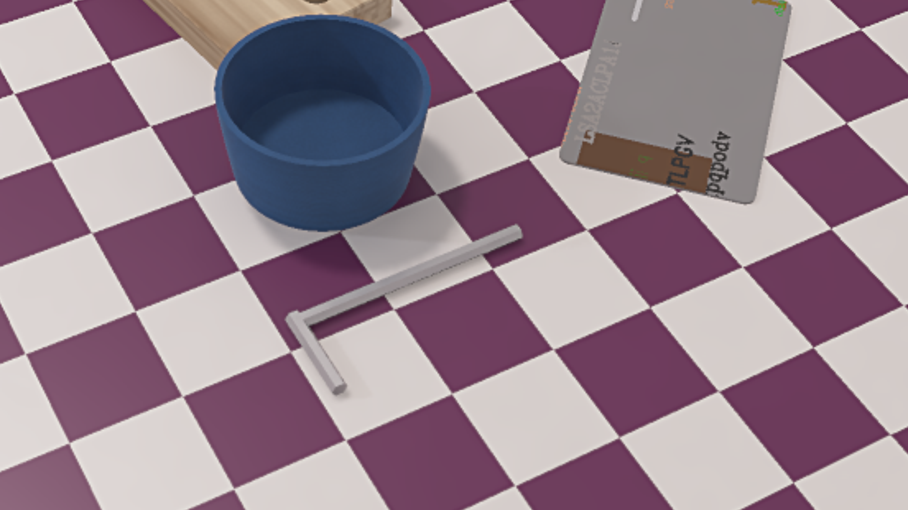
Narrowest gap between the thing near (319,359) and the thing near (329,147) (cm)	1.9
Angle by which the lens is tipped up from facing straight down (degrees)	40
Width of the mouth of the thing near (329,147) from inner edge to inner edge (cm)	5.2
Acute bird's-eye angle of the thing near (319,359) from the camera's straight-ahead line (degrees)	55
